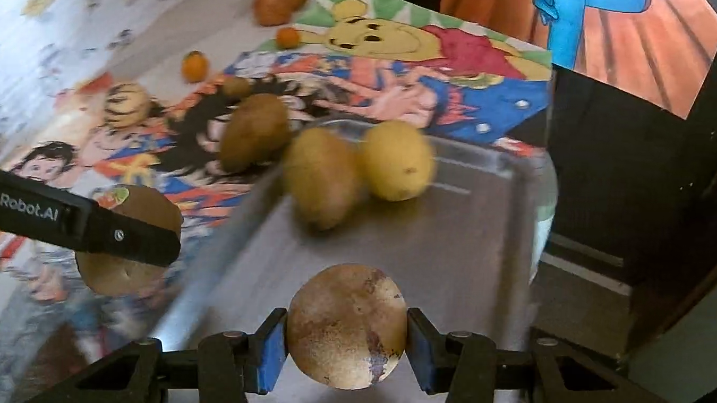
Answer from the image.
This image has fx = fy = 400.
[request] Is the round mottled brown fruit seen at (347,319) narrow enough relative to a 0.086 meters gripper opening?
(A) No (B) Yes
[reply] B
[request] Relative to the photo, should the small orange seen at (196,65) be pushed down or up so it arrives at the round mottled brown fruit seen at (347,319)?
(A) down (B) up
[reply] A
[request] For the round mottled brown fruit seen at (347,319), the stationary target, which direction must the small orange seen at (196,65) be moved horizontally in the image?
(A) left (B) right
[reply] B
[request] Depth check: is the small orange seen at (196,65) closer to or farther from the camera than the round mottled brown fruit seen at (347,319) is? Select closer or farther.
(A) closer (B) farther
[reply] B
